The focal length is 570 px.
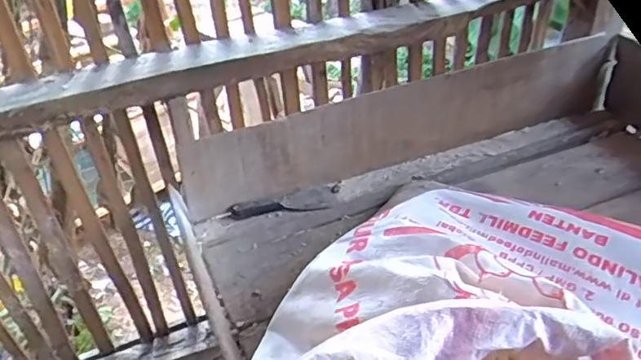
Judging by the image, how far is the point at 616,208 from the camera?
917 mm

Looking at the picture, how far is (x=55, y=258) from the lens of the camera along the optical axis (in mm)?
1045

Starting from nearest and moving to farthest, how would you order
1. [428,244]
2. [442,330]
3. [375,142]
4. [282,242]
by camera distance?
[442,330]
[428,244]
[282,242]
[375,142]

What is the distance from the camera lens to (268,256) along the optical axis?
0.919m

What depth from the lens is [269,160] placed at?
99.8 cm

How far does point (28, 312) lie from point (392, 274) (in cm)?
80.8

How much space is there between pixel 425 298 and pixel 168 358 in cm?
80.5

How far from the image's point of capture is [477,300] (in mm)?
557

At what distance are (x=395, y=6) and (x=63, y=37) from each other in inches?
21.39

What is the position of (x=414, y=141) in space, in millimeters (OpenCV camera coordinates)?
(173, -71, 1055)

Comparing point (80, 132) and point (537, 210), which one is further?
point (80, 132)

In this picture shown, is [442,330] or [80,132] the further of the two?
[80,132]

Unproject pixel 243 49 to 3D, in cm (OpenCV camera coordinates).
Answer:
(-12.3, -20.8, 91.3)

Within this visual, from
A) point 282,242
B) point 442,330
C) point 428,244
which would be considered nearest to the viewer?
point 442,330

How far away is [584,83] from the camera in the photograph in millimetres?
1108

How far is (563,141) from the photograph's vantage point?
108.3 cm

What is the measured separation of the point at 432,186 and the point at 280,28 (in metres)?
0.370

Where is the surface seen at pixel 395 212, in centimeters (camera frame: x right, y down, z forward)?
(10.3, 4.6, 79.2)

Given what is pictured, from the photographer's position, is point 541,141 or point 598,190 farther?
point 541,141

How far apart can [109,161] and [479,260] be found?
2.170ft

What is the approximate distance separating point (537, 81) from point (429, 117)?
0.763ft

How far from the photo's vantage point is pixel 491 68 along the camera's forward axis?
40.28 inches

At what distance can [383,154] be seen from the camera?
1065 millimetres
